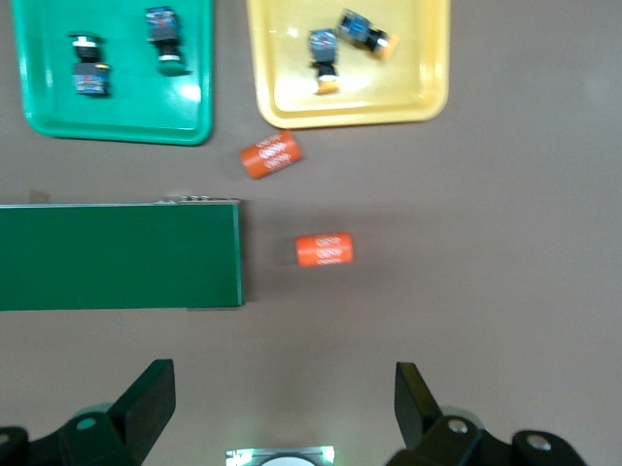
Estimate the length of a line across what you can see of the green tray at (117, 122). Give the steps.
Actual size ≈ 25.7 cm
Edge pixels: (19, 72), (213, 72)
Size in pixels = 213 - 19 = 194 px
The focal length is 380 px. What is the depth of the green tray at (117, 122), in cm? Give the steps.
Distance = focal length · actual size / size in pixels = 380 · 25.7 / 194 = 50.3 cm
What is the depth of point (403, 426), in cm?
13.5
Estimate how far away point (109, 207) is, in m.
0.502
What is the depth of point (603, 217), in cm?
60.6
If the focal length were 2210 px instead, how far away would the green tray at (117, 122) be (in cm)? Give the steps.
Distance = focal length · actual size / size in pixels = 2210 · 25.7 / 194 = 292.8 cm
